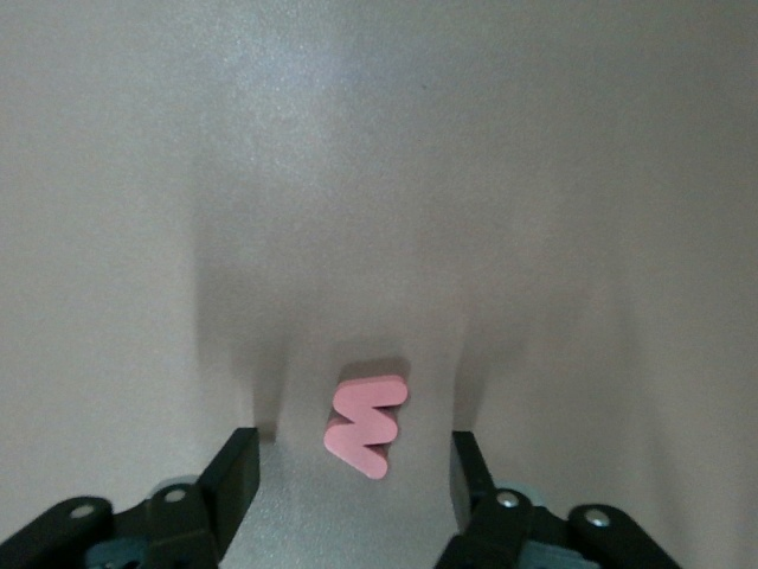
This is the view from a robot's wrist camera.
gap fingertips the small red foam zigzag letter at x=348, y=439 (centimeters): 1.4
